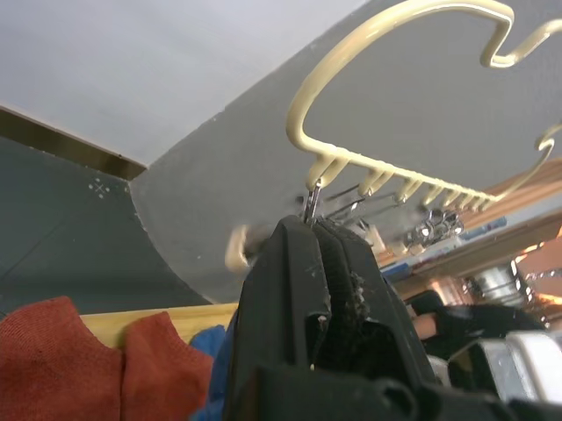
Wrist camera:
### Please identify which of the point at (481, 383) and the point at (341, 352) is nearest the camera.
The point at (341, 352)

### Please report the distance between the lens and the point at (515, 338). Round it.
0.11 m

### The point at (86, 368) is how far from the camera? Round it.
0.26 m

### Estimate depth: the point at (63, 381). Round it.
0.25 m

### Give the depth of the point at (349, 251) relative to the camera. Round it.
0.08 m

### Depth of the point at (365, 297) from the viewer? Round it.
0.07 m

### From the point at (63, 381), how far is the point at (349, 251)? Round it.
0.27 m

